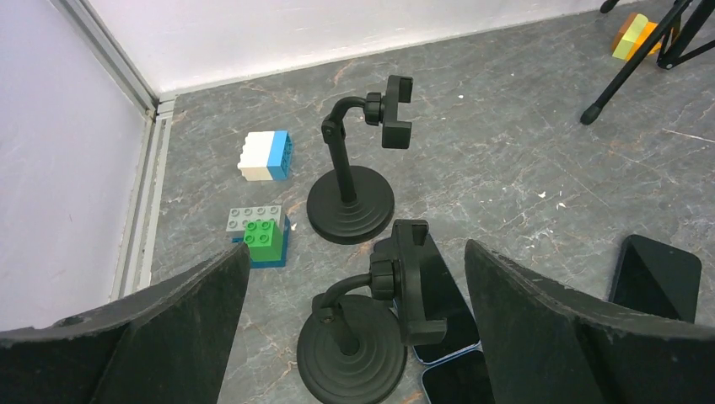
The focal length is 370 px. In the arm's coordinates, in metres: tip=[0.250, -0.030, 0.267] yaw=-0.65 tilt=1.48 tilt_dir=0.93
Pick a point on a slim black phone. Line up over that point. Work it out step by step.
Slim black phone: at (443, 299)
Going straight down, the gripper lands at: (387, 365)
Gap right in the picture ≈ 0.062 m
Gap up in the picture ≈ 0.066 m
Picture right, in the arm's axes = (cos(yaw), sin(yaw)) = (cos(-0.65), sin(-0.65)) = (0.796, -0.605)
Picture up, in the arm's axes = (-sin(yaw), cos(yaw)) = (0.605, 0.796)
Move = gap right × picture right + gap up × picture up = 0.062 × (0.796, -0.605) + 0.066 × (0.605, 0.796) = (0.089, 0.015) m
New position = tip + move = (0.250, -0.030) + (0.089, 0.015) = (0.339, -0.015) m
Length of the move = √(0.089² + 0.015²) = 0.090 m
Lined up before moving (within 0.02 m)? 0.090 ≥ 0.02, so no
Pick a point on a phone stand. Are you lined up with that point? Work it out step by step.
Phone stand: at (353, 340)
Going straight down, the gripper lands at: (387, 365)
Gap right in the picture ≈ -0.030 m
Gap up in the picture ≈ 0.018 m
Picture right, in the arm's axes = (cos(yaw), sin(yaw)) = (cos(-0.65), sin(-0.65)) = (0.796, -0.605)
Picture up, in the arm's axes = (-sin(yaw), cos(yaw)) = (0.605, 0.796)
Move = gap right × picture right + gap up × picture up = -0.030 × (0.796, -0.605) + 0.018 × (0.605, 0.796) = (-0.013, 0.032) m
New position = tip + move = (0.250, -0.030) + (-0.013, 0.032) = (0.237, 0.002) m
Length of the move = √((-0.013)² + 0.032²) = 0.035 m
Lined up (within 0.02 m)? 0.035 ≥ 0.02, so no
